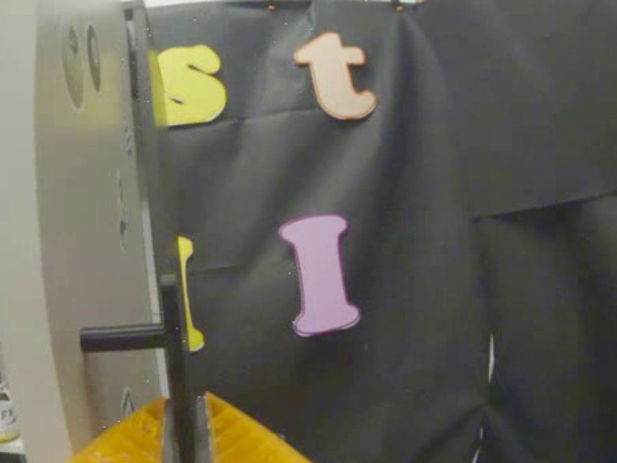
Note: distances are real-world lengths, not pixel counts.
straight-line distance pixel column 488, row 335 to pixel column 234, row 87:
919 mm
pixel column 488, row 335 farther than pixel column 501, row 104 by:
131 mm
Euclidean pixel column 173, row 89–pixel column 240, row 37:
241 mm
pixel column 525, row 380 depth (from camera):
865 mm
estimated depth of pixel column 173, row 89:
977 mm
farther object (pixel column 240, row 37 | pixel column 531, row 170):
pixel column 240, row 37
